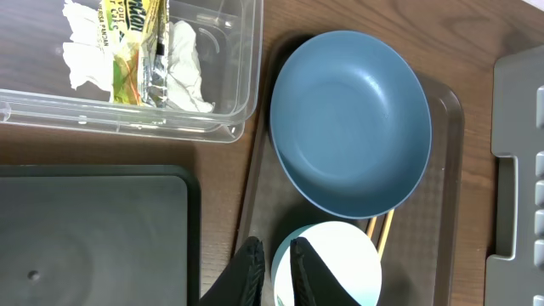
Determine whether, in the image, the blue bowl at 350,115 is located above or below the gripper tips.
above
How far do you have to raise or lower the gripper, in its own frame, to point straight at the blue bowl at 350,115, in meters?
down: 0.036 m
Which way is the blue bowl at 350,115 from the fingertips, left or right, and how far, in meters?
right: 0.096 m
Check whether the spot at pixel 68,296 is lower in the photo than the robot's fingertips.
yes
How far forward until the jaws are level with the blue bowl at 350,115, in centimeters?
around 26.0 cm
